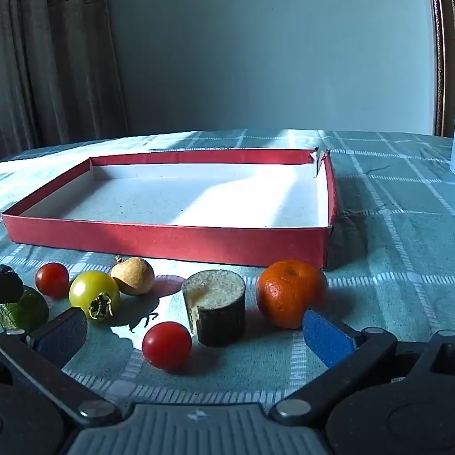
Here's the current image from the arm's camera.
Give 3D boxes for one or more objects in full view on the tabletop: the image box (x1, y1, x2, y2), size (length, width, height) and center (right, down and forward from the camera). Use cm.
- red cherry tomato: [142, 322, 192, 371], [2.5, 1.7, 2.0], [-3.1, 6.5, 16.9] cm

